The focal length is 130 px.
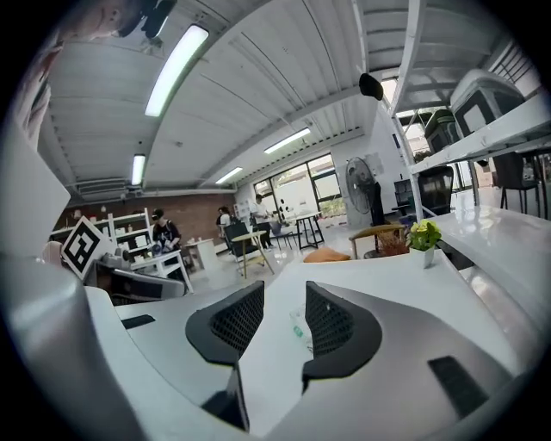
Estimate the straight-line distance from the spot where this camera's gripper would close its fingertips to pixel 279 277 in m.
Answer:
0.491

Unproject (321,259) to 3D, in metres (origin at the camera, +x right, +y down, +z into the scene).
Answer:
(0.422, 0.425, 1.308)

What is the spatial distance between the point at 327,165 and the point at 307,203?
1.482 meters

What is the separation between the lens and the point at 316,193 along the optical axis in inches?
172.04

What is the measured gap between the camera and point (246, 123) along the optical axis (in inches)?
89.36

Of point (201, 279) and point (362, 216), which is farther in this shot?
point (362, 216)

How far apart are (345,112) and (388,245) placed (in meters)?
3.368

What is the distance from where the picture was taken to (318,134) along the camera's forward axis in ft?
11.006

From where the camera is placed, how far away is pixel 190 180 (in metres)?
3.909

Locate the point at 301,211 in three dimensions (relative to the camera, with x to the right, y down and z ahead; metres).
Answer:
(0.682, -0.273, 4.340)

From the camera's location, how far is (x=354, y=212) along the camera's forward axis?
129.63 inches

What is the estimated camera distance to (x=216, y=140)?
8.257 ft

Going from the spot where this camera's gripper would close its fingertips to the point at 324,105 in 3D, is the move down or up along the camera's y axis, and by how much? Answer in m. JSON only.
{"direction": "up", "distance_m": 2.199}

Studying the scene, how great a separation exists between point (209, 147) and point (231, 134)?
0.668 m

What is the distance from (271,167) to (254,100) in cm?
294.7

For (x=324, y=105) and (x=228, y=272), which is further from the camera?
(x=228, y=272)

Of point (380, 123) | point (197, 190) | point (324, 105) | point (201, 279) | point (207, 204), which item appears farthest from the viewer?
point (207, 204)

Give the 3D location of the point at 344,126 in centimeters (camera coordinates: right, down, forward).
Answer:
(179.7, -265.9, 301.4)

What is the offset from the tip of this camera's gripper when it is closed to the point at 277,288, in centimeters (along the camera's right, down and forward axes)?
(-0.8, 21.4, 35.8)

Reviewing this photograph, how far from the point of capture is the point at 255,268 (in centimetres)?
248.7

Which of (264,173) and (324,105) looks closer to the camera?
(324,105)

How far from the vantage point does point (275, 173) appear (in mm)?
4768

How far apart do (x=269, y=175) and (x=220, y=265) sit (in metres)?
3.572

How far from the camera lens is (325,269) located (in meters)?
0.525

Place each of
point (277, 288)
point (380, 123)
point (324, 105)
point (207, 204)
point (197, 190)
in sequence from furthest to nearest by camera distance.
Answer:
point (207, 204), point (197, 190), point (380, 123), point (324, 105), point (277, 288)

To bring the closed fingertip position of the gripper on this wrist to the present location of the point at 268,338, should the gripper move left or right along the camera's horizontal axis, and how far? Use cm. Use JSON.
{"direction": "left", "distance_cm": 2.5}

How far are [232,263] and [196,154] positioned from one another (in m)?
2.951
